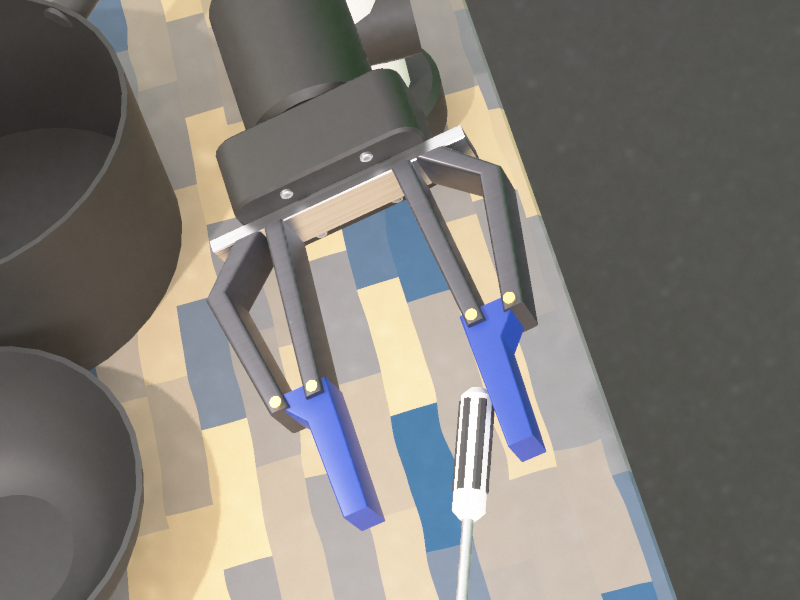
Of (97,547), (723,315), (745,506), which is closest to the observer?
(97,547)

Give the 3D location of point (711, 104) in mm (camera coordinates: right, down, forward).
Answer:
(327, -205, 1796)

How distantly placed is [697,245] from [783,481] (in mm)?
273

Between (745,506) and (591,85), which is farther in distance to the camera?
(591,85)

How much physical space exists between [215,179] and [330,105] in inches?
14.08

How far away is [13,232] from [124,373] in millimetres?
128

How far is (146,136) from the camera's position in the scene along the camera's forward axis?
93.1 centimetres

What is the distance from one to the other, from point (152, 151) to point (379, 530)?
24.7 centimetres

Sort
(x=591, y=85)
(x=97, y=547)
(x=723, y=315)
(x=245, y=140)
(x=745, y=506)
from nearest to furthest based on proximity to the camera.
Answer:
(x=245, y=140), (x=97, y=547), (x=745, y=506), (x=723, y=315), (x=591, y=85)

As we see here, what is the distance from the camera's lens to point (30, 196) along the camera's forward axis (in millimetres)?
1019

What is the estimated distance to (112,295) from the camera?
91.9cm

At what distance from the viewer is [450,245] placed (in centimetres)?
63.5

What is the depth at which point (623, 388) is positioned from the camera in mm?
1625

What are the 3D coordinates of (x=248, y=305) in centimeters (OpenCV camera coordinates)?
(-6.0, 0.2, 67.7)

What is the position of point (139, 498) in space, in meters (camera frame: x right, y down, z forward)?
(-0.125, 0.095, 0.819)

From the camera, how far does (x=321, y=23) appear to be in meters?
0.679

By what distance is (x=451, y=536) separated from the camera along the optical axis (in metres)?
0.851

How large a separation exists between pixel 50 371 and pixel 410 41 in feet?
0.842

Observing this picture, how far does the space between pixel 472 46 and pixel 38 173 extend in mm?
272

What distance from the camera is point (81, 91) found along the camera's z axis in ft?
3.299

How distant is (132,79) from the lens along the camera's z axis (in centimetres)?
106.3

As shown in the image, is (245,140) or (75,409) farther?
(75,409)
